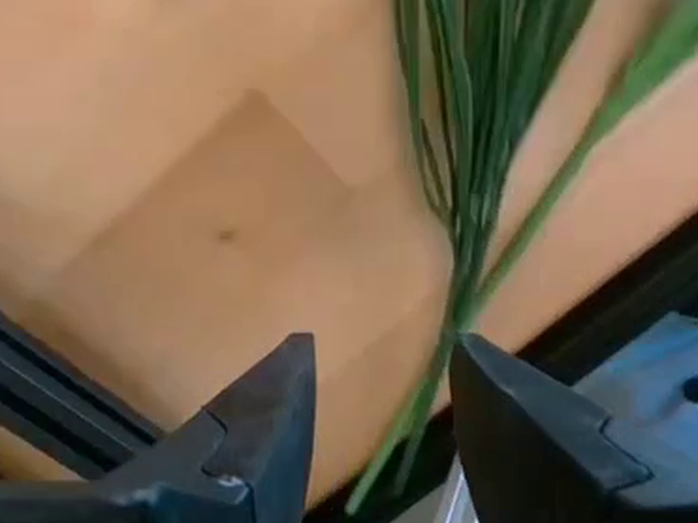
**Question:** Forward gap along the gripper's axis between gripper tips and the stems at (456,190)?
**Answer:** About 112 mm along the axis.

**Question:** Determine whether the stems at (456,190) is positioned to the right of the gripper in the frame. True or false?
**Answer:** True

